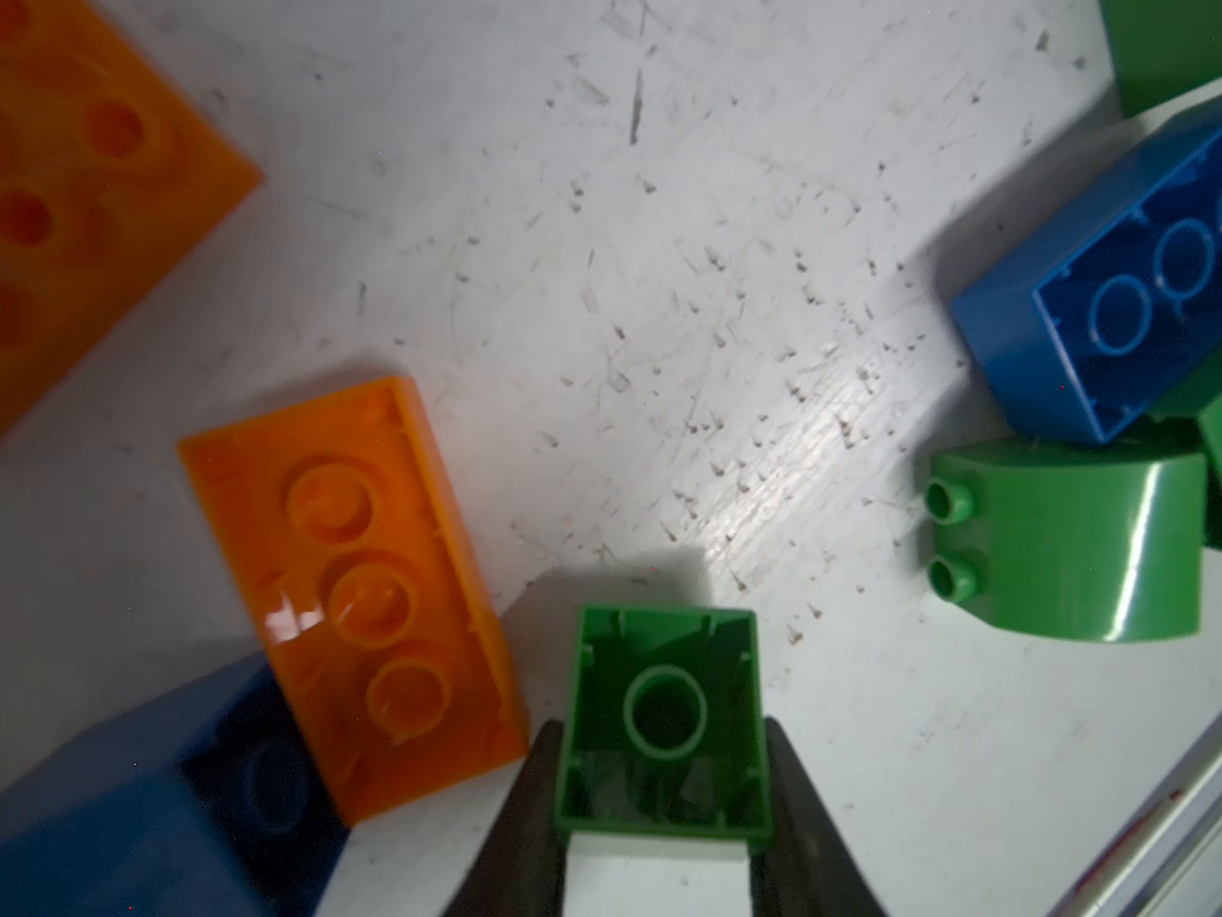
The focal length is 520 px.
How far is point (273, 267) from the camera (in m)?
0.084
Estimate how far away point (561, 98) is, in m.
0.089
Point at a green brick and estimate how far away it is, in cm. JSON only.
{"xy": [1177, 43], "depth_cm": 9.8}
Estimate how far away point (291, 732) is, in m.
0.086
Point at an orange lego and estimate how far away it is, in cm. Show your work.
Position in the image: (321, 485)
Opposite edges: (292, 407), (444, 786)
Size in pixels = √((444 - 292)² + (786 - 407)²) = 408 px
True size ≈ 6.3 cm
Distance = focal length × true size / size in pixels = 520 × 6.3 / 408 = 8.0 cm
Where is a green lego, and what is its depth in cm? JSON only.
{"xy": [1065, 526], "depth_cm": 9.2}
